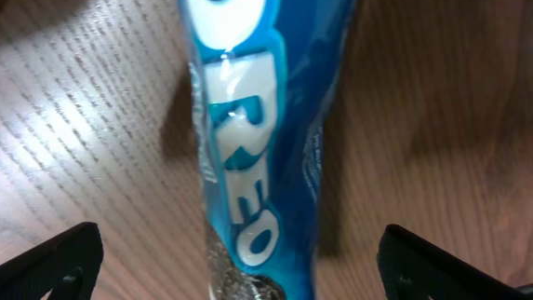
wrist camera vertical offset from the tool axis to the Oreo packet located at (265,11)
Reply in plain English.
Just 2.7 inches up.
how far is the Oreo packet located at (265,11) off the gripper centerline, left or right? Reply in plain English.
I'd say 0.2 inches to the right.
